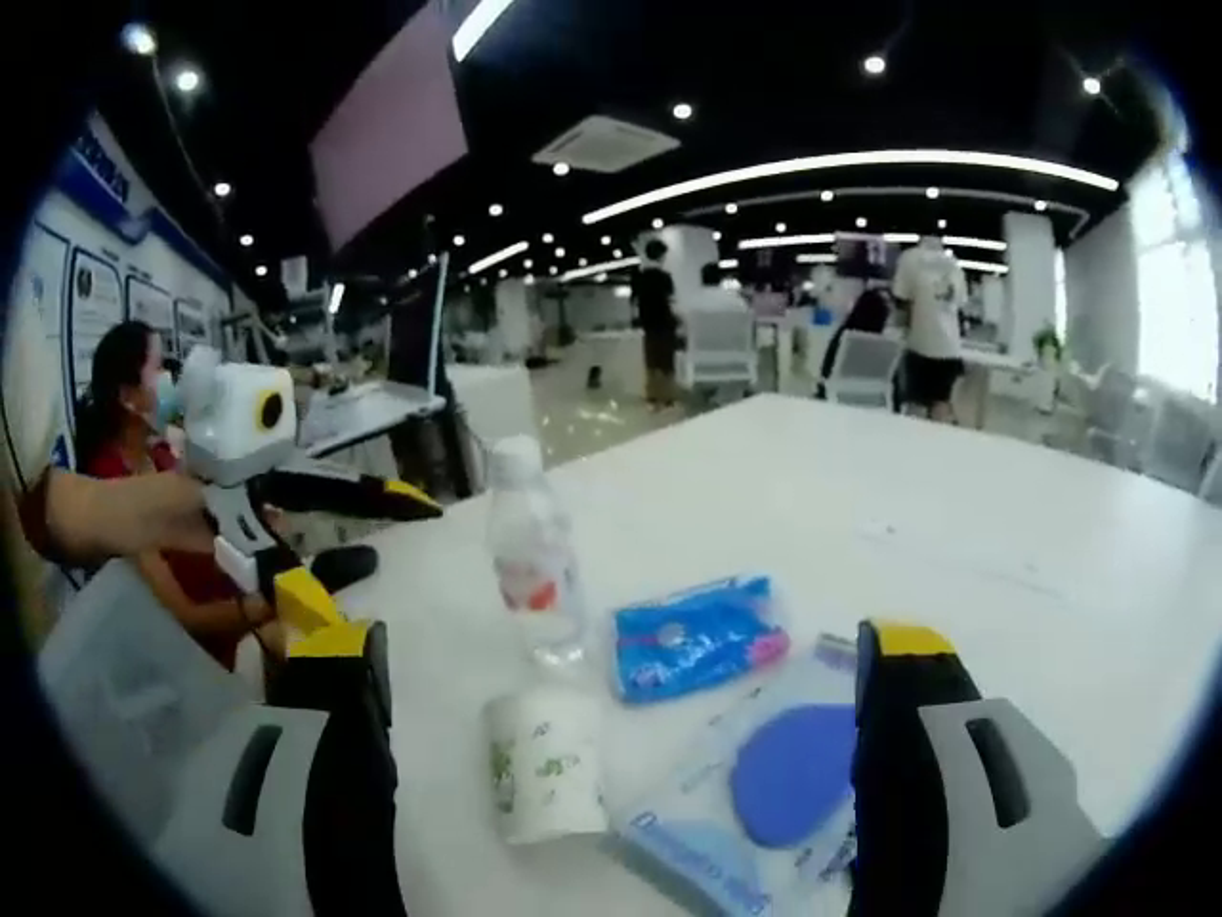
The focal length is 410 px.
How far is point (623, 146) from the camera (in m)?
2.65
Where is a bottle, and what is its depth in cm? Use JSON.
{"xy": [527, 520], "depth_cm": 24.0}
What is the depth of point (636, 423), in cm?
375.9
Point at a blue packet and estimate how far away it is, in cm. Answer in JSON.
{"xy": [707, 635], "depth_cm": 27.3}
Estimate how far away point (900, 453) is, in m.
0.60
